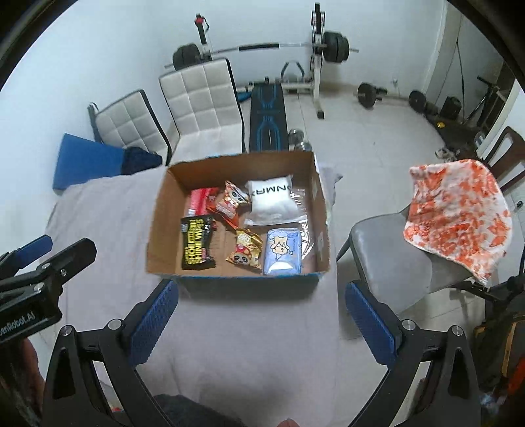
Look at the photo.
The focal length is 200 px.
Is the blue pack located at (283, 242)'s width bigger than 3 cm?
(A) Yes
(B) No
A
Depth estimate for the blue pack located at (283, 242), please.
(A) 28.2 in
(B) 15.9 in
B
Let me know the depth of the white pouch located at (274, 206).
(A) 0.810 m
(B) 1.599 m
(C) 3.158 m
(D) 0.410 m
D
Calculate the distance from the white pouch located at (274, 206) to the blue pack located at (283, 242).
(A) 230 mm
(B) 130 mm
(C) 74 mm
C
